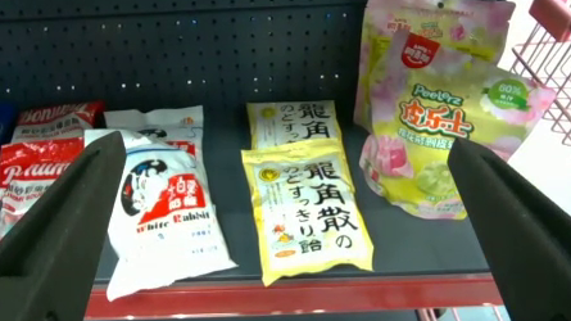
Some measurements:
Find the depth of the yellow bag at (x=315, y=238).
41.1 centimeters
How wide do my fingers need to spread to hold the yellow bag at (x=315, y=238)?
10.4 centimeters
